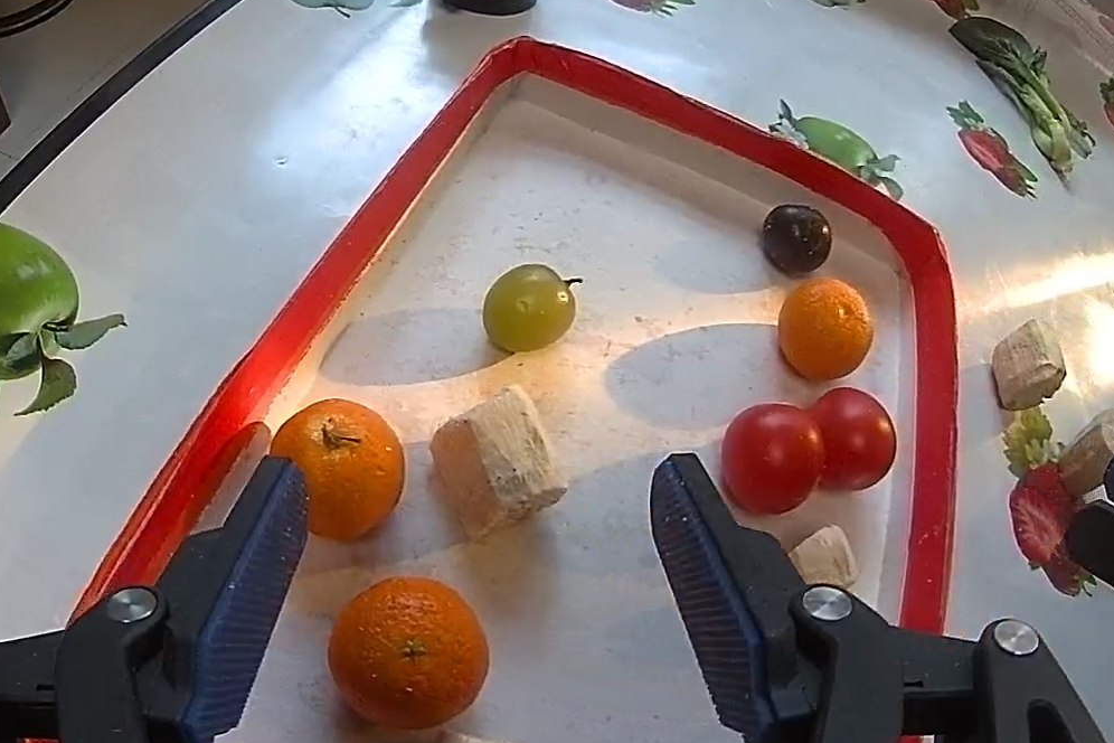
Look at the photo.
Q1. Looking at the gripper camera image, is the green grape-like fruit located at (527, 309) narrower than 4.9 centimetres? True or false?
A1. True.

Q2. To reach the green grape-like fruit located at (527, 309) in this image, which way should the red-rimmed tray located at (565, 152) go vertically?
A2. Down.

